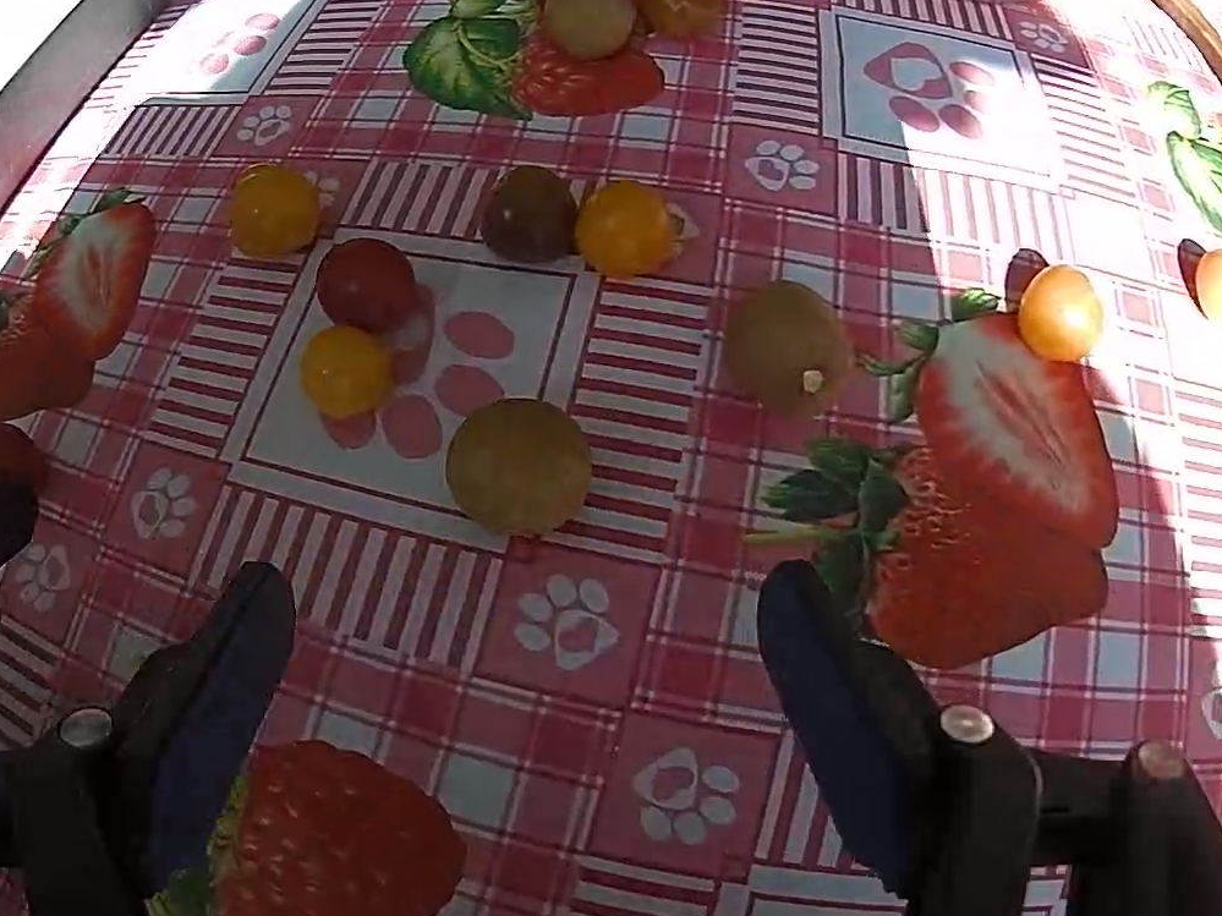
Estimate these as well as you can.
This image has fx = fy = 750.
[INFO] the brown fruit breadth: 3 centimeters
